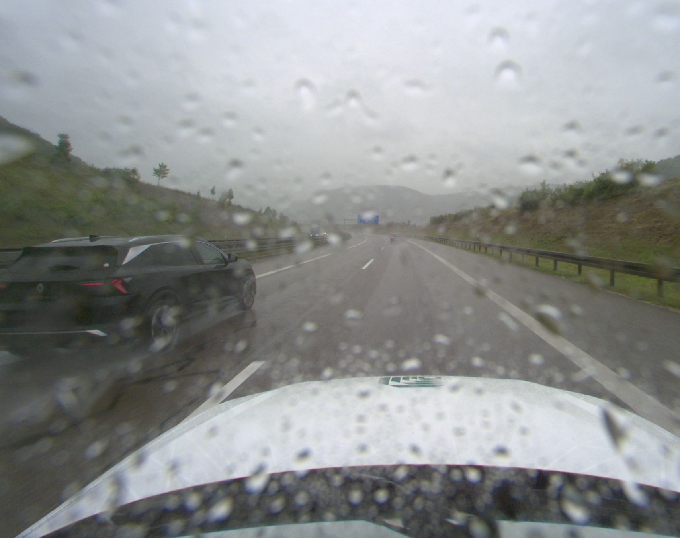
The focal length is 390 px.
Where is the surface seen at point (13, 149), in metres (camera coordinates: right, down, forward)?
(-46.19, -17.59, 63.50)

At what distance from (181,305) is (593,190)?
98.4 feet

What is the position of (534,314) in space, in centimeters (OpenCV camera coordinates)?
(351, 82, 656)

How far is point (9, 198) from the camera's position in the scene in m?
44.9

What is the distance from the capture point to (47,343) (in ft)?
13.1

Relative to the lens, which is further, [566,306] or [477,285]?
[477,285]

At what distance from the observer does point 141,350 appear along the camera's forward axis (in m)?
5.19

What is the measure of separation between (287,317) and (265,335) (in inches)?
55.3

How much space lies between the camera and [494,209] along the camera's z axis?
5759 centimetres

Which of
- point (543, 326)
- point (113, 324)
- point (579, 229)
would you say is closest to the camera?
point (113, 324)

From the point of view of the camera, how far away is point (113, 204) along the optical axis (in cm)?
5732

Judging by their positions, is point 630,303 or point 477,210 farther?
point 477,210

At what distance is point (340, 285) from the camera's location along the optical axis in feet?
37.9

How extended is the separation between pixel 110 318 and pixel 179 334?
5.34ft

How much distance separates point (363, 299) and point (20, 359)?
6.00m

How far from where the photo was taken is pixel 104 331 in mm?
4535

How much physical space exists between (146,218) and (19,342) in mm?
61981

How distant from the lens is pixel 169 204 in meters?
70.3

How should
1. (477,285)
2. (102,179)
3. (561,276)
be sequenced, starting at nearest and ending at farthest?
(477,285) → (561,276) → (102,179)

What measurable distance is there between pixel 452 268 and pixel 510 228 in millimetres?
23958

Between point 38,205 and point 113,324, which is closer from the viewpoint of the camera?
point 113,324

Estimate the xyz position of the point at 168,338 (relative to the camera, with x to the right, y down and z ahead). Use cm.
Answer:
(-216, 86, 564)

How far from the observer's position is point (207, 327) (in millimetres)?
6619
